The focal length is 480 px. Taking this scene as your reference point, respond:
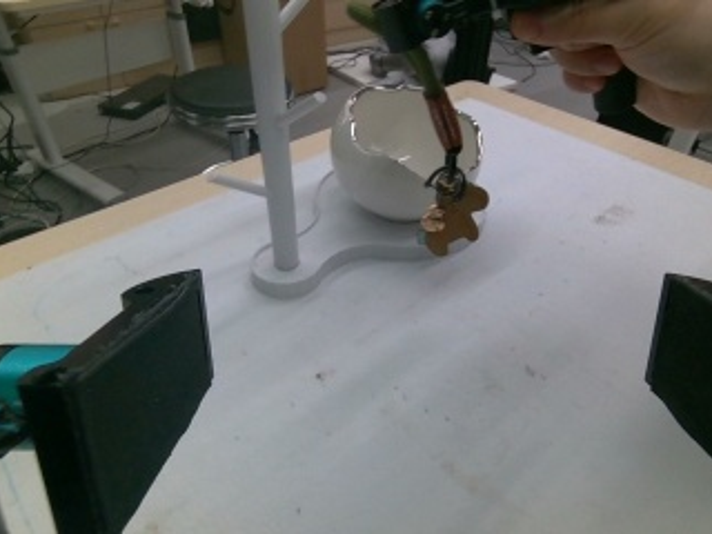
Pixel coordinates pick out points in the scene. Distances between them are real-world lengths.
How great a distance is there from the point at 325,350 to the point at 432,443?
0.328ft

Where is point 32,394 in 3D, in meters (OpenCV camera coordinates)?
(-0.035, 0.014, 0.054)

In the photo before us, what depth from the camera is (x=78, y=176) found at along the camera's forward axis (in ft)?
5.363

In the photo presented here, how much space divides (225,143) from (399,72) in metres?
1.063

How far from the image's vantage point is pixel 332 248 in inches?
16.47

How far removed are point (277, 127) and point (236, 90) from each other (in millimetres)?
1031

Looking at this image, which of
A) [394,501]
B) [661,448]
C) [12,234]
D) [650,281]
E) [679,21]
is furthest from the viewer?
[12,234]

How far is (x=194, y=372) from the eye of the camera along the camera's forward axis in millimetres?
83

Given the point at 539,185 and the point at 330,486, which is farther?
the point at 539,185

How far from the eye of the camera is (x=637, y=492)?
267mm

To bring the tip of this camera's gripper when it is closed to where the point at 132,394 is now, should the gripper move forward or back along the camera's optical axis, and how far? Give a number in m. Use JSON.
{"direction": "back", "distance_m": 0.048}

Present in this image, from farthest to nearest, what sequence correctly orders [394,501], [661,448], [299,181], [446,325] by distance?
[299,181], [446,325], [661,448], [394,501]

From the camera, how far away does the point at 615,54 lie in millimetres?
232

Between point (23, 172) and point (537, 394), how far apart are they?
1970mm

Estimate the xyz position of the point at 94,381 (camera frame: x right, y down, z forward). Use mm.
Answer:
(-30, 13, 58)

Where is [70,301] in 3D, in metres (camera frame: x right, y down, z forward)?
(-0.220, 0.027, 0.383)

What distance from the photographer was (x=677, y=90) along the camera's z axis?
0.225 meters

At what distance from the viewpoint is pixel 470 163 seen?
43.1cm

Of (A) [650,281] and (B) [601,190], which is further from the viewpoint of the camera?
(B) [601,190]

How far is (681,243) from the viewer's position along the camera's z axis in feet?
1.487

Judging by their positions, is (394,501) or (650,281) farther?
(650,281)

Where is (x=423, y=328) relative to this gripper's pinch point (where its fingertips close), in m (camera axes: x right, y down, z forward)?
(0.036, 0.039, 0.252)

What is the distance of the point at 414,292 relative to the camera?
39.5 centimetres

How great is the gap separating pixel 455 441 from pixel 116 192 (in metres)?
1.547

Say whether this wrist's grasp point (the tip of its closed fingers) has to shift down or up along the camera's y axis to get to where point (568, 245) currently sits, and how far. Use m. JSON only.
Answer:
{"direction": "up", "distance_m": 0.027}

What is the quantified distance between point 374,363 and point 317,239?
0.447ft

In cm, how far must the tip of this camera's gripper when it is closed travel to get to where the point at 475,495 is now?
20.3
